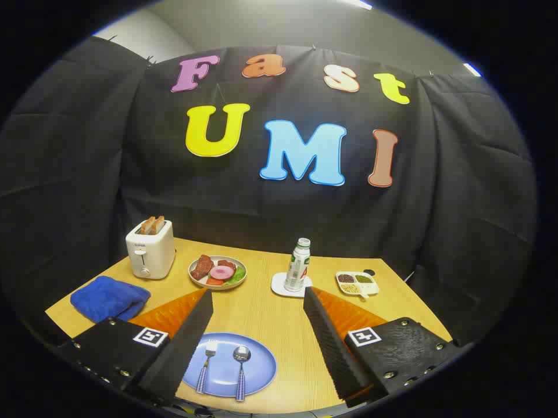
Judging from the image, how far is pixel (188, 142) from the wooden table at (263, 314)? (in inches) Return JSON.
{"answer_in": 32}
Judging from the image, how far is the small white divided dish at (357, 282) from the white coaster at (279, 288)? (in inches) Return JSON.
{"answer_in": 12}
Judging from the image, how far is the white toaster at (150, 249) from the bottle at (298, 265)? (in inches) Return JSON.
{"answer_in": 17}
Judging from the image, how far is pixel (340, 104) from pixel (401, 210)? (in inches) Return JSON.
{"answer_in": 24}
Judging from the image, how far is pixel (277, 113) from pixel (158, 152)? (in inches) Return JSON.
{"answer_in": 23}
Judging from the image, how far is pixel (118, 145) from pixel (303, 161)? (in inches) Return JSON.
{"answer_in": 39}
